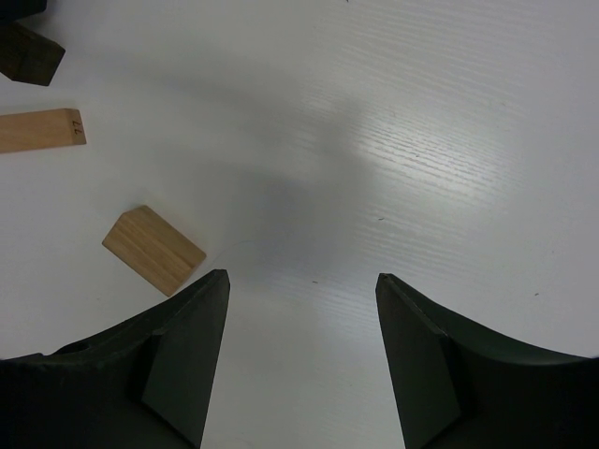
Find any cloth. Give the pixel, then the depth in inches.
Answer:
I don't see the cloth anywhere in the frame.
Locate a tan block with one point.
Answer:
<152, 249>
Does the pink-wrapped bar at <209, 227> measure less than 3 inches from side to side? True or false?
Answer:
I can't spot any pink-wrapped bar.
